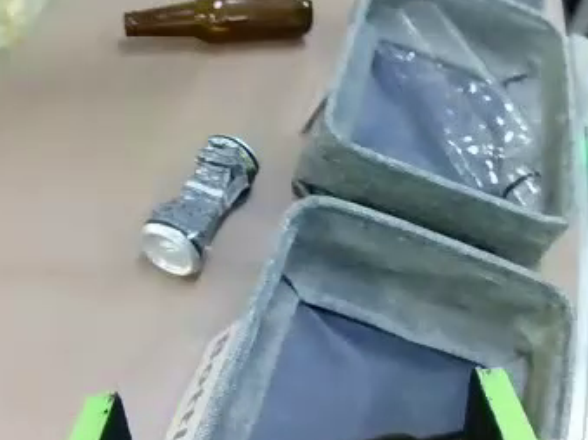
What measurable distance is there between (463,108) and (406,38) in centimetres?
10.0

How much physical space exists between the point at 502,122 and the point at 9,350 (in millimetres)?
513

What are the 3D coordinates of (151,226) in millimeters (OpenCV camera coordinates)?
(-102, 4, 441)

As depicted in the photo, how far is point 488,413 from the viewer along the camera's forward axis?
4.76 inches

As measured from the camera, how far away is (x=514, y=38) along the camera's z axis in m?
0.653

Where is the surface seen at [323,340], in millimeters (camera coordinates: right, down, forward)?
(23, 89, 456)

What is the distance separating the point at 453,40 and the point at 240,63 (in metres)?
0.233

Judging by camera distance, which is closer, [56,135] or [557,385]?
[557,385]

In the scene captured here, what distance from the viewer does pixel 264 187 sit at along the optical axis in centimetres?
53.6

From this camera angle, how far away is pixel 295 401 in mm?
425

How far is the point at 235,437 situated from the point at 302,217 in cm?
15.7

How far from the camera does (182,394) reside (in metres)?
0.419

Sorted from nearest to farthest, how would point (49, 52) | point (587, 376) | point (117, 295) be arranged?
point (117, 295)
point (49, 52)
point (587, 376)

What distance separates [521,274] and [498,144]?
22.5cm

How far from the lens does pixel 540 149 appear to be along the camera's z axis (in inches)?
23.29

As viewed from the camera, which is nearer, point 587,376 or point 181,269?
point 181,269

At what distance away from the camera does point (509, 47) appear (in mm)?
663

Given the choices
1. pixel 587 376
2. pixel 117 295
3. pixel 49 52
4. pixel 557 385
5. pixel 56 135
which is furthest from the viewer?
pixel 587 376

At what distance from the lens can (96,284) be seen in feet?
1.479

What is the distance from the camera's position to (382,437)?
39.0cm

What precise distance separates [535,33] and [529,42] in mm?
13

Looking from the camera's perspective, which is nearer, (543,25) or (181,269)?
(181,269)

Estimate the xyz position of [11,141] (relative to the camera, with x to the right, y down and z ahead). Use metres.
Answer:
(-0.247, -0.071, 0.508)
